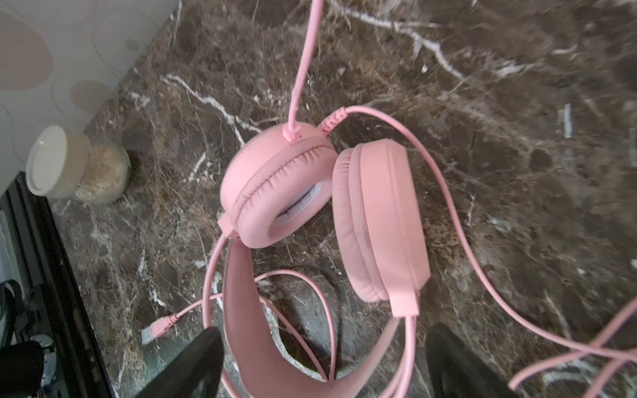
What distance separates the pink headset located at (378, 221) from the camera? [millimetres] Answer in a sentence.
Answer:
Seen from the camera, the pink headset located at (378, 221) lies at a depth of 142 mm.
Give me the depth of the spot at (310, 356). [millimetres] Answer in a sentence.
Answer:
Measured from the camera, the spot at (310, 356) is 232 mm away.
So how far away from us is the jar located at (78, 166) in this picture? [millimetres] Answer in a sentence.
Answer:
The distance between the lens and the jar located at (78, 166) is 298 mm.
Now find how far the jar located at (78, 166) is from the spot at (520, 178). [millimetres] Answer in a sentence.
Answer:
The distance from the spot at (520, 178) to the jar located at (78, 166) is 449 mm.
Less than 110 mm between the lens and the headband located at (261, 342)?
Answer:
no
